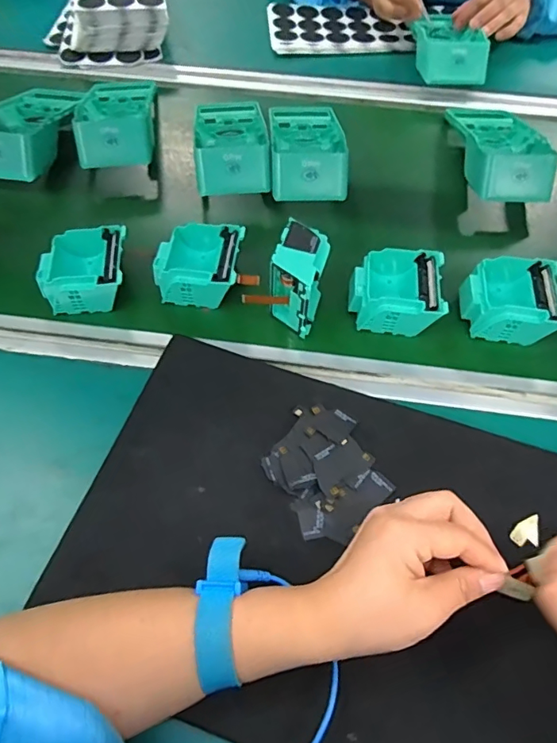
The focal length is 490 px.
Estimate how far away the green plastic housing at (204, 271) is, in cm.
46.9
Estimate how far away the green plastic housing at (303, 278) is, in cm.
43.2
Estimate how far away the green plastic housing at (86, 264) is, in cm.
46.5
